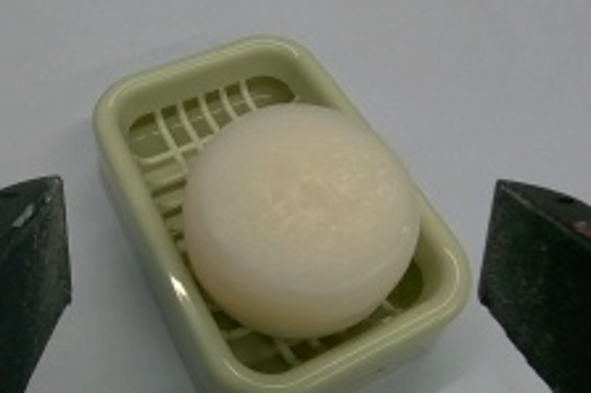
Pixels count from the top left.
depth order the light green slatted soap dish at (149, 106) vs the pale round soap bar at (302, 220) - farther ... the light green slatted soap dish
